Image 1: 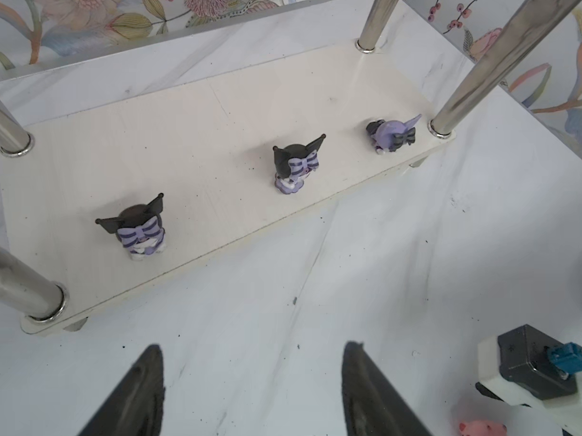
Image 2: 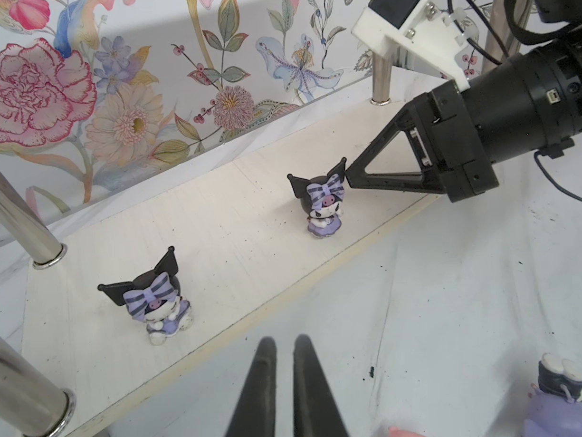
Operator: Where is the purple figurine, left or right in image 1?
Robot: left
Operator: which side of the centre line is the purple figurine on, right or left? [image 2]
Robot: right
